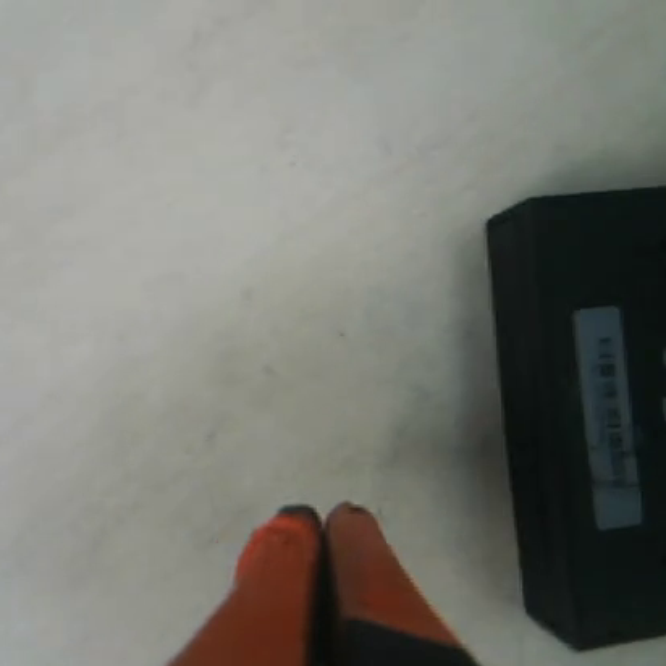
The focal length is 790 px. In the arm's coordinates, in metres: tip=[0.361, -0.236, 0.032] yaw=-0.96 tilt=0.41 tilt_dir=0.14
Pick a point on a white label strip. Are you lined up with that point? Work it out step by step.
White label strip: pixel (608, 416)
Spot straight below the gripper: (293, 517)
Gap right in the picture ~ 0.052 m
Gap up in the picture ~ 0.021 m
Picture right, in the arm's axes = (cos(yaw), sin(yaw)) = (cos(-0.96), sin(-0.96)) = (0.574, -0.819)
Picture up, in the arm's axes = (-sin(yaw), cos(yaw)) = (0.819, 0.574)
Move = gap right * picture right + gap up * picture up = 0.052 * (0.574, -0.819) + 0.021 * (0.819, 0.574) = (0.047, -0.031) m
Target = tip + move = (0.361, -0.236) + (0.047, -0.031) = (0.408, -0.267) m
Length of the move = sqrt(0.047**2 + (-0.031)**2) = 0.056 m
Lined up (within 0.02 m)? 0.056 >= 0.02, so no
